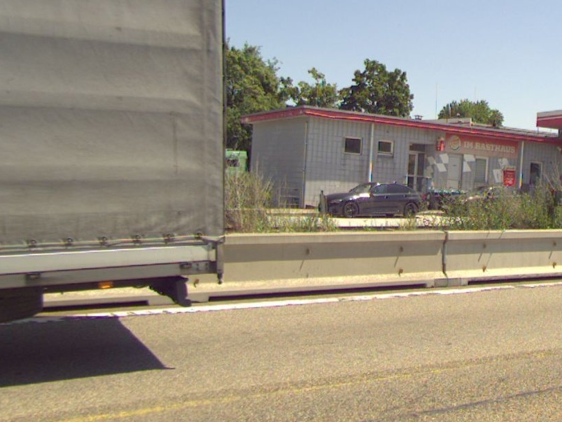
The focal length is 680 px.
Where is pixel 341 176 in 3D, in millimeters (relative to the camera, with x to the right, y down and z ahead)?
(2945, -1562, 32507)

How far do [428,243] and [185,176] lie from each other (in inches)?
215

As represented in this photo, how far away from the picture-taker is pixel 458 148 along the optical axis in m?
35.2

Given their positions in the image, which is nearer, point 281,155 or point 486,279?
point 281,155

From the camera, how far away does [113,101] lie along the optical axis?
209 inches

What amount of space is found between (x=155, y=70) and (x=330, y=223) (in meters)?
5.35

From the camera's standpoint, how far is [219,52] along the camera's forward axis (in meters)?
5.60

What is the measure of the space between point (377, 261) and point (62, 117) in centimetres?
561

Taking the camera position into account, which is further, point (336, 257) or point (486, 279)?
point (486, 279)

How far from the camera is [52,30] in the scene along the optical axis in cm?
516

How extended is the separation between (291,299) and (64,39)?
14.5ft

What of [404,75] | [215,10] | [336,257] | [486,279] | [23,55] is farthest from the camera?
[404,75]

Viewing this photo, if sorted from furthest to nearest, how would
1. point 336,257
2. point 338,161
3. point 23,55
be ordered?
point 338,161 > point 336,257 > point 23,55

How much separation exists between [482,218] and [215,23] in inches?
278

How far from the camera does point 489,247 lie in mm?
10509

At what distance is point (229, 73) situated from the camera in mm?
5634

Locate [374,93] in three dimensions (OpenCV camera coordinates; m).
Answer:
(8.27, -9.99, 59.45)

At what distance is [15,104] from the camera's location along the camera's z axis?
509 cm

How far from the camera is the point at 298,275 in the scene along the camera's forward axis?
9.28m

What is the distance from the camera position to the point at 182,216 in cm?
557

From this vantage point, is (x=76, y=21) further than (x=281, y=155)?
No

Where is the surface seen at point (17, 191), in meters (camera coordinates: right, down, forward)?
(-1.81, -0.14, 5.09)

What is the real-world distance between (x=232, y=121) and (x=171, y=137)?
0.50 m
